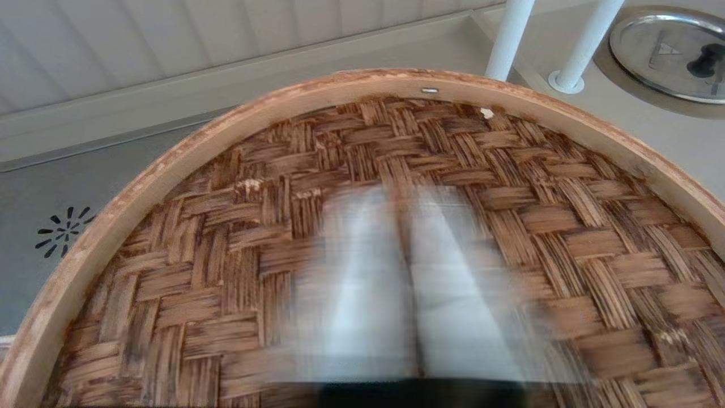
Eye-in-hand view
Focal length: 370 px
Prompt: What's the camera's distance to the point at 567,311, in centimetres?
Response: 12.6

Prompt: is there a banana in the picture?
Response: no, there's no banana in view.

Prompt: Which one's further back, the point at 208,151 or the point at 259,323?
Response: point at 208,151

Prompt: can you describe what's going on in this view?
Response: a big round woven piece with a light wooden rim fills most of the view, with the blurry pale gripper fingers in front of it. behind it are a grey surface and a white grooved panel. at the top right there are two white posts and a shiny round metal lid with a black knob.

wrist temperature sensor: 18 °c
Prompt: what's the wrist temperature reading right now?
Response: 18 °c

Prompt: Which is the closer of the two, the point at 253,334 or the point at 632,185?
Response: point at 253,334

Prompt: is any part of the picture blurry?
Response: yes, the pale gripper fingers at the bottom middle are smeared with motion blur.

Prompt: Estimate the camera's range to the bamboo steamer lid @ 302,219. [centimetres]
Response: 14.9

